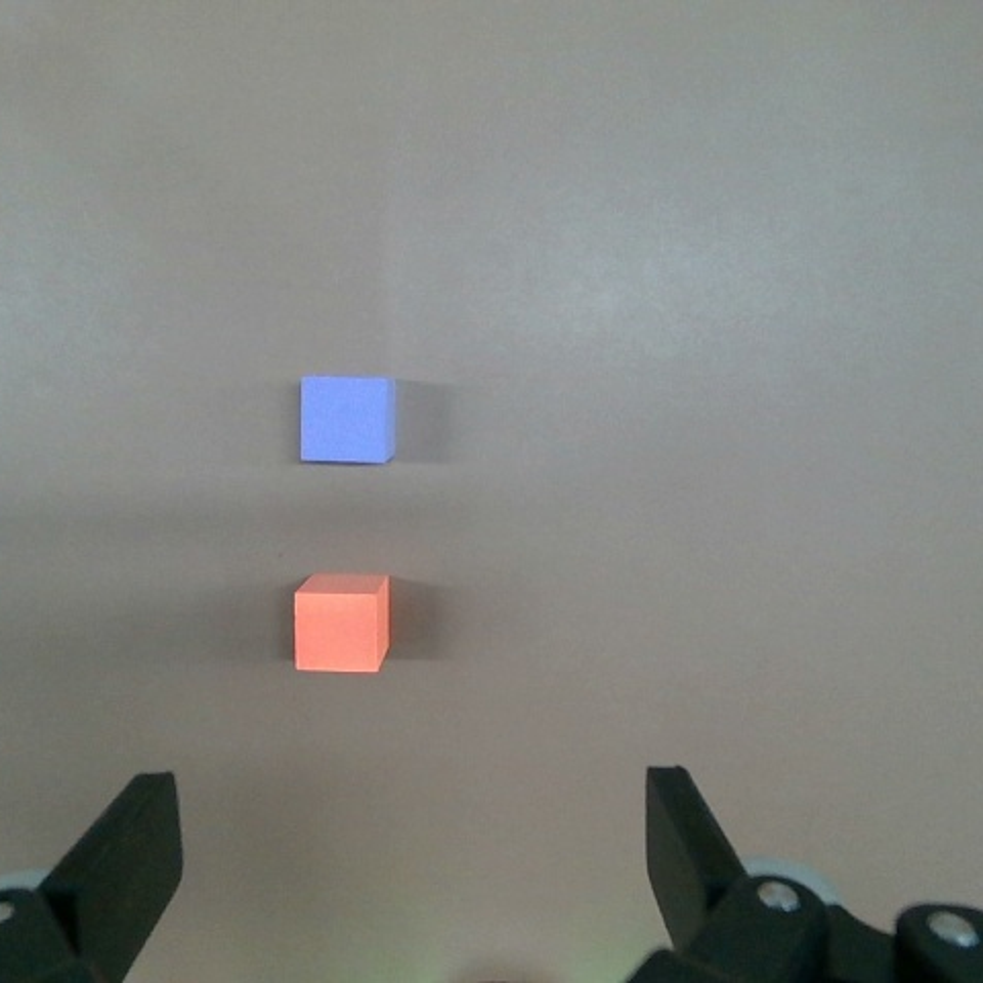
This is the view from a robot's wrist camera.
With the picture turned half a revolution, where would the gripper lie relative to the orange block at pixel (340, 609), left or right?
Left
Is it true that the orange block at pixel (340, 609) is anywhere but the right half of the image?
Yes
